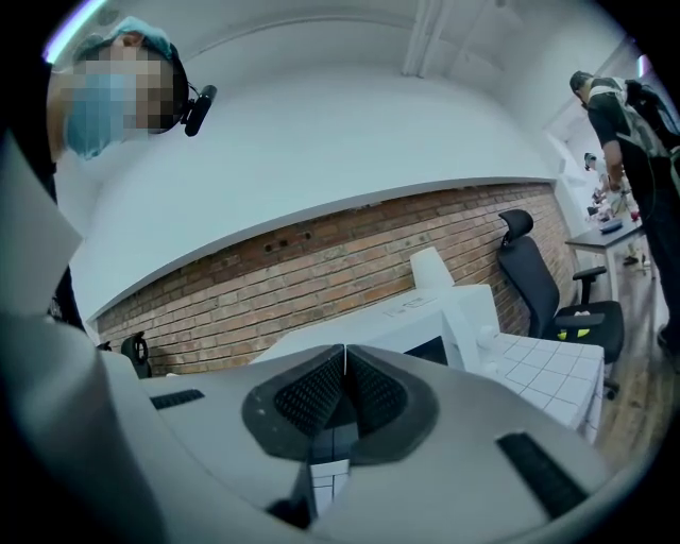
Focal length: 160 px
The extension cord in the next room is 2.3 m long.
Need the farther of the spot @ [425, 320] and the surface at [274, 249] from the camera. the surface at [274, 249]
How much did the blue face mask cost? Can't tell from the photo.
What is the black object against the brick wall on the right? An office chair.
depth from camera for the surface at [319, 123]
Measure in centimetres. ~69.6 centimetres
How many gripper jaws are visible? Two.
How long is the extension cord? The extension cord is 2.3 m long.
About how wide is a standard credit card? About 8.6 cm.
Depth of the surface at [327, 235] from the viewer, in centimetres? ~73.5 centimetres
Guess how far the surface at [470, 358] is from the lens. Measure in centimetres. ~18.1 centimetres
